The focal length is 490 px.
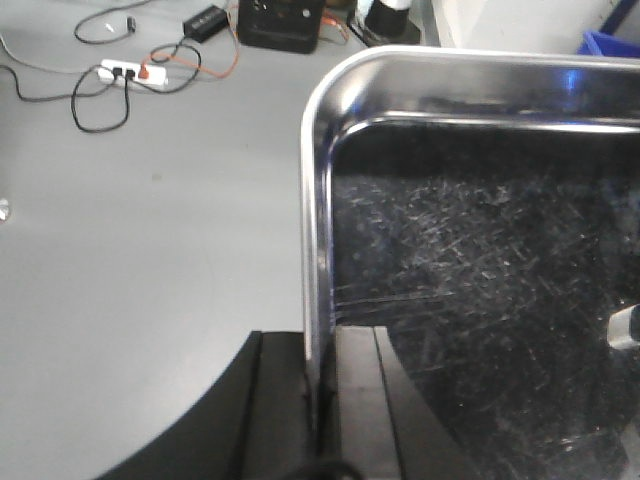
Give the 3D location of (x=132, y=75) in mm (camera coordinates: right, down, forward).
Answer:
(-581, -470, 1643)

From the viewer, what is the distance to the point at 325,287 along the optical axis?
0.175 m

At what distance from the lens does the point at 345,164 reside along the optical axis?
0.763ft

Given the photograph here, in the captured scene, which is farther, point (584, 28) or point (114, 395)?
point (584, 28)

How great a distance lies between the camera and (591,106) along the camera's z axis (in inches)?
9.70

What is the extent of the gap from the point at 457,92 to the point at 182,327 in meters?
1.095

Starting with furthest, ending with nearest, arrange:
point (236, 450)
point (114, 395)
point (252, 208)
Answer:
point (252, 208)
point (114, 395)
point (236, 450)

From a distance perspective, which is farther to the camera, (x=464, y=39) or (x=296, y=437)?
(x=464, y=39)

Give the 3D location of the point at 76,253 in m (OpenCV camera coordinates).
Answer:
(-0.595, 0.093, 1.275)

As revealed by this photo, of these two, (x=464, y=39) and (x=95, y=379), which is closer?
(x=95, y=379)

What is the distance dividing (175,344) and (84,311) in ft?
0.769

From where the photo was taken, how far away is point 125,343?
1.165 m

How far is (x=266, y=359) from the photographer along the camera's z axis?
0.107m

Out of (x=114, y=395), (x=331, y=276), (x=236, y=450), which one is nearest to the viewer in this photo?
(x=236, y=450)

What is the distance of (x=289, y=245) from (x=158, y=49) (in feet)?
2.972

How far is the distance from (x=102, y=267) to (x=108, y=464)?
46.8 centimetres

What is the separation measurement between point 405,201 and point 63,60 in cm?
174.5

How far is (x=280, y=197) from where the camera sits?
4.838ft

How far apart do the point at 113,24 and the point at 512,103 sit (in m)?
1.866

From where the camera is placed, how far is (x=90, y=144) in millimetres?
1479

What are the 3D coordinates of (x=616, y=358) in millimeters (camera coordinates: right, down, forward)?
(136, 62, 219)

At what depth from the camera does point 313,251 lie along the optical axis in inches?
6.52

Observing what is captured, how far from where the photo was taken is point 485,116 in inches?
9.71
